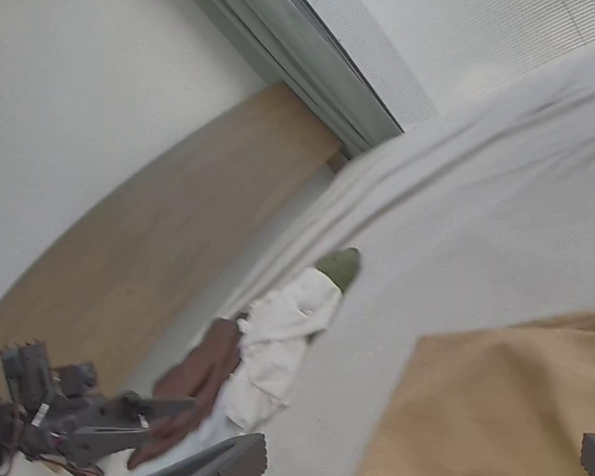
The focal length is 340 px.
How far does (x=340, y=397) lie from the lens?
33.4 cm

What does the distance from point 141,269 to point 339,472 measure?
2.994 ft

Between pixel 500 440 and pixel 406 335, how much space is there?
0.610ft

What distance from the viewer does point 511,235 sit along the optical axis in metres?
0.308

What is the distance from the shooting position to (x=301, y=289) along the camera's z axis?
1.792 ft

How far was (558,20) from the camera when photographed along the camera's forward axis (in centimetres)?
76.2

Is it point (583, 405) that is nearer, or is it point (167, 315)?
point (583, 405)

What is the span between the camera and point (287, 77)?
1.390 m

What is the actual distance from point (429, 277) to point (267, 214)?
92.8 cm

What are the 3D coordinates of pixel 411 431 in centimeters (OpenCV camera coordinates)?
(6.8, 12.8, 19.8)

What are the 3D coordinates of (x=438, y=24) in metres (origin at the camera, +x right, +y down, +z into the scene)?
(0.443, -0.773, 1.053)

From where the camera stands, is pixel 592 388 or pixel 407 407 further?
pixel 407 407

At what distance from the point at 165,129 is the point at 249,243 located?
50.6 cm

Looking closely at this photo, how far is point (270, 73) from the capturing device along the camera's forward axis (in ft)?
4.771

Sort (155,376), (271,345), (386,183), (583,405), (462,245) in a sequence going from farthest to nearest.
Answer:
(155,376)
(386,183)
(271,345)
(462,245)
(583,405)

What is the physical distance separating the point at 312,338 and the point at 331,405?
148 millimetres

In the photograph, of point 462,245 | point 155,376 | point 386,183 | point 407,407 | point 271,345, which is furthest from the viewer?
point 155,376

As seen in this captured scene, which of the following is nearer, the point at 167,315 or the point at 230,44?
the point at 167,315

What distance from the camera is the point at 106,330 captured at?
0.930 m

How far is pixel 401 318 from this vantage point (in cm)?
35.4

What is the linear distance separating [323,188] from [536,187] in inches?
44.90

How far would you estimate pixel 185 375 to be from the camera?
0.620 metres

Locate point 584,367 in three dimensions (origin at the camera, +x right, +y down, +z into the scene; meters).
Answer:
(0.132, 0.062, 0.117)
